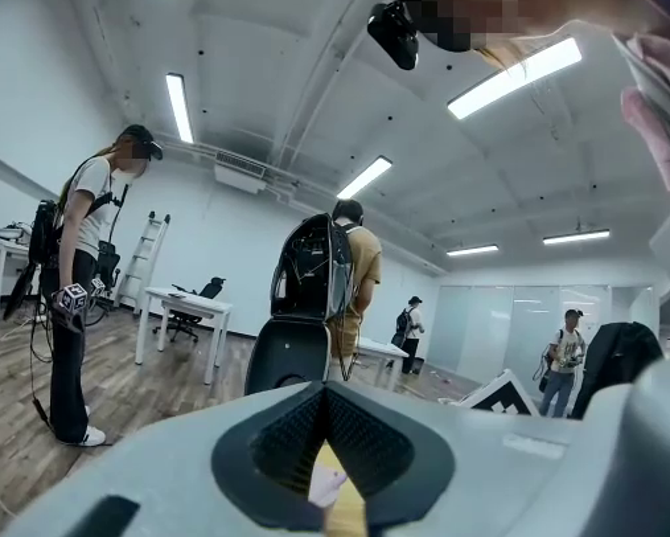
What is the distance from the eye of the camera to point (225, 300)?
3.309 meters

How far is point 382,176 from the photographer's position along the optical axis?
359.7 centimetres

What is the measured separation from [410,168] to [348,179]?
3.923 feet

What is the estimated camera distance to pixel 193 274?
3.079 meters

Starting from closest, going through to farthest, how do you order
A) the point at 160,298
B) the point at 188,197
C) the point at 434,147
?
the point at 160,298
the point at 434,147
the point at 188,197

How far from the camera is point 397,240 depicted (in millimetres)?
4855

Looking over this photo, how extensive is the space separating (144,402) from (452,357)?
595.7 centimetres

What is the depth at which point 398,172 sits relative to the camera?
3406 mm

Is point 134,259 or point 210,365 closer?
point 210,365

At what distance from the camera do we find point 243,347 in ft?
9.458

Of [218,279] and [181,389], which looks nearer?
[181,389]

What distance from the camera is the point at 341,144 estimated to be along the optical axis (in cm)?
302.0

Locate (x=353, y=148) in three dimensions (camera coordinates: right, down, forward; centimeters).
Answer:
(32.5, -196.3, 306.9)

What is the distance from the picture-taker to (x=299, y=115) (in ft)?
8.152

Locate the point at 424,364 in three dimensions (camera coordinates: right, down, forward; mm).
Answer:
(2531, 2589, 4940)

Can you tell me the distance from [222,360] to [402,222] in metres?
4.911

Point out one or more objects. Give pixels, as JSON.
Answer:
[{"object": "cup", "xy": [328, 487]}]

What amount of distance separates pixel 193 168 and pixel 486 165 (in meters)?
5.153
